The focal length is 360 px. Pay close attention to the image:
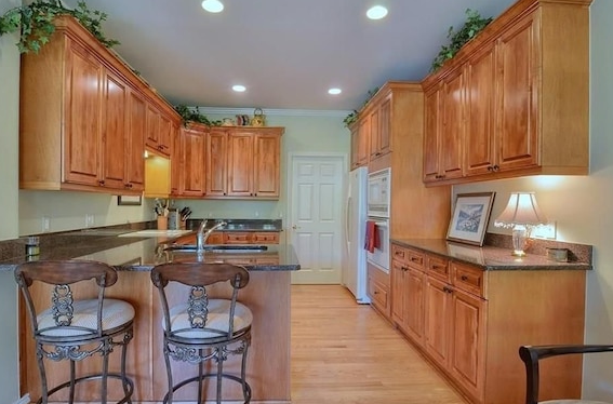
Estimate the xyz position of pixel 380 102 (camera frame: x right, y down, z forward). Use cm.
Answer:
(82, -112, 407)

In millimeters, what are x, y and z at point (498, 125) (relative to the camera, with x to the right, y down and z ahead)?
(1296, -513, 2466)

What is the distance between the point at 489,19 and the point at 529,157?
1178mm

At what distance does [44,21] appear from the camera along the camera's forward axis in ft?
6.70

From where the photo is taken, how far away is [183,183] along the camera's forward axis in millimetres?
4977

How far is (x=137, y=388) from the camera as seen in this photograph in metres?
2.17

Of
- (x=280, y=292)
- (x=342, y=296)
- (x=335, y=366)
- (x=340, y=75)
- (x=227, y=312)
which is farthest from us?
(x=342, y=296)

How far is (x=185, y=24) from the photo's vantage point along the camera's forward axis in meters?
2.85

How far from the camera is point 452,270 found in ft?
8.20

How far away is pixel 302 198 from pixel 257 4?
339 centimetres

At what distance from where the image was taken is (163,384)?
7.16 ft

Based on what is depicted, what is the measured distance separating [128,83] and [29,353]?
2.25 meters

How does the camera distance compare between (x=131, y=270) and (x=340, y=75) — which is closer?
(x=131, y=270)

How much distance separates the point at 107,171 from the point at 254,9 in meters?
1.68

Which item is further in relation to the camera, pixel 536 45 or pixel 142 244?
pixel 142 244

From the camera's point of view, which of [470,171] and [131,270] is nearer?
[131,270]

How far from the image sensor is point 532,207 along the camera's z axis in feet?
7.93

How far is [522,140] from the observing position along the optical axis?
2.24 m

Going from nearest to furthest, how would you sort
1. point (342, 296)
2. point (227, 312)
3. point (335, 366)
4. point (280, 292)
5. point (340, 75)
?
point (227, 312) → point (280, 292) → point (335, 366) → point (340, 75) → point (342, 296)

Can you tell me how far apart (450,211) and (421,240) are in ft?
1.65

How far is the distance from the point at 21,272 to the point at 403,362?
8.63ft

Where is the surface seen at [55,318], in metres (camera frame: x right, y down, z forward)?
(-1.20, 0.55, 1.66)

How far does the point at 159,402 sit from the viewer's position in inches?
85.7
